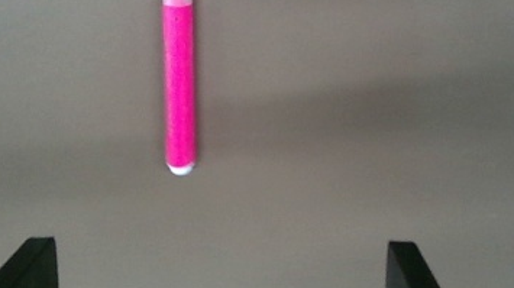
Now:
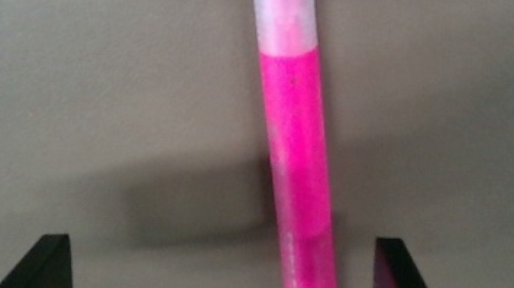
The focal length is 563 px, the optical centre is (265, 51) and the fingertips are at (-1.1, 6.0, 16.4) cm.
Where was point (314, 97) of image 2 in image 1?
[188, 31]
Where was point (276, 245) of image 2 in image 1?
[165, 111]
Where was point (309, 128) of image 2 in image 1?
[183, 44]
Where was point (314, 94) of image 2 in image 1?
[188, 30]
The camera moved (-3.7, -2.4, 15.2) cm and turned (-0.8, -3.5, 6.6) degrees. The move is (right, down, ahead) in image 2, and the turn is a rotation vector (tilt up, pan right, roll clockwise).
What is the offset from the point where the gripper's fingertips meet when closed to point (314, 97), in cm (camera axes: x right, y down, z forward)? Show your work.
Match in image 1: (188, 31)
Lens distortion: small
Without the rotation = (188, 31) rotated by (0.8, 3.5, -6.6) degrees = (220, 30)
Disparity in x = 220 − 314 = -94 px
Pixels from centre = 220 − 265 = -45 px
Depth = (focal length × move right − pixels from centre × move ahead) / disparity = (563 × (-3.7) − (-45) × 15.2) / (-94) = (-2083.1 − (-684)) / (-94) = -1399.1 / (-94) = 14.9 cm
Right of the camera = (x − centre x) × depth / focal length = (314 − 265) × 14.9 / 563 = 1.3 cm
Down from the camera = (y − centre y) × depth / focal length = (97 − 51) × 14.9 / 563 = 1.2 cm
From the fingertips = (right, down, depth) − fingertips = (1.3, 1.2, 14.9) − (-1.1, 6.0, 16.4) = (2.4, -4.8, -1.5) cm
Between the fingers? no
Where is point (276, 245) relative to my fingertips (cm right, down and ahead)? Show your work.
Match in image 1: (165, 111)
Lens distortion: small
Without the rotation = (165, 111) rotated by (0.8, 3.5, -6.6) degrees = (207, 112)
Disparity in y = 112 − 245 = -133 px
Pixels from centre = 112 − 51 = 61 px
Depth = (focal length × move down − pixels from centre × move ahead) / disparity = (563 × (-2.4) − 61 × 15.2) / (-133) = (-1351.2 − 927.2) / (-133) = -2278.4 / (-133) = 17.1 cm
Right of the camera = (x − centre x) × depth / focal length = (276 − 265) × 17.1 / 563 = 0.3 cm
Down from the camera = (y − centre y) × depth / focal length = (245 − 51) × 17.1 / 563 = 5.9 cm
From the fingertips = (right, down, depth) − fingertips = (0.3, 5.9, 17.1) − (-1.1, 6.0, 16.4) = (1.4, -0.1, 0.7) cm
Between the fingers? maybe
